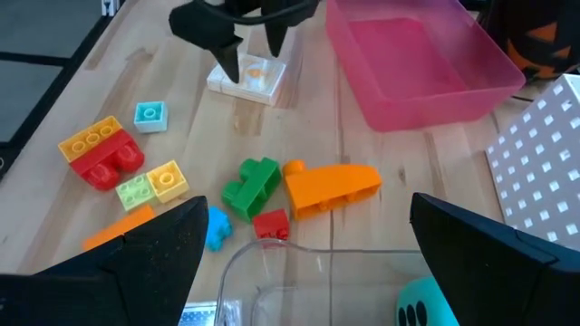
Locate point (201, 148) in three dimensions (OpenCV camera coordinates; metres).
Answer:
(-0.104, -0.015, 0.354)

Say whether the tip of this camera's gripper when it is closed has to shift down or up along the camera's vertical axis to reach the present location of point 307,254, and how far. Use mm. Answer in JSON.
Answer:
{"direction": "down", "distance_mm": 73}

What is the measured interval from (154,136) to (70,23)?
6.591 feet

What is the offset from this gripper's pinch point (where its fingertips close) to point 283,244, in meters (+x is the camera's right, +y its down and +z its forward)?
(-0.016, 0.064, 0.188)

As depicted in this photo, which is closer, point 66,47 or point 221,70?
point 221,70

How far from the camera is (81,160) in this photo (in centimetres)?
30.3

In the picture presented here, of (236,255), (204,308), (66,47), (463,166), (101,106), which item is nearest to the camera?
(204,308)

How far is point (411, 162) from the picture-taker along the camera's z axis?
35.5cm

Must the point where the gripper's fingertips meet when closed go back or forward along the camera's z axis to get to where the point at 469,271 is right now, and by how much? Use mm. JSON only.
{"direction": "back", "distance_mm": 31}

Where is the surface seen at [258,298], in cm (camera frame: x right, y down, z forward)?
(-2.8, 12.5, 27.0)

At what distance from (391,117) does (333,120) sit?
7.4cm

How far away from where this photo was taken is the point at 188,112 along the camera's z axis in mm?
382

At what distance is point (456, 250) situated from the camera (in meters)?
0.083

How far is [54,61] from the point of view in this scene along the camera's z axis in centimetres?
159.4

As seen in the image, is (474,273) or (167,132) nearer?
(474,273)

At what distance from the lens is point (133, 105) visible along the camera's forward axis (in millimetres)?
384

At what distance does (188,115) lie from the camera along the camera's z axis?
14.93 inches

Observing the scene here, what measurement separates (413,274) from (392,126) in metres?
0.173

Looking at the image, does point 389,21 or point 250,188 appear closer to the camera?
point 250,188

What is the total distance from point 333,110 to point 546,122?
22.1 centimetres

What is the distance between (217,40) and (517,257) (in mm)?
280

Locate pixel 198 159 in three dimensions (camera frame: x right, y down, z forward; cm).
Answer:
(-10.5, -0.2, 34.5)

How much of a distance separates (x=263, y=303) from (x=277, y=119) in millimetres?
217

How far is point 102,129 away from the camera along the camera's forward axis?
337mm

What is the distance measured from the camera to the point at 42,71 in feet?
5.074

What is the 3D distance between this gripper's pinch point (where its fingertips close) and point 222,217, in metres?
0.187

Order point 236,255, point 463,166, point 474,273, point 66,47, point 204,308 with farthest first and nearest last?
point 66,47, point 463,166, point 236,255, point 204,308, point 474,273
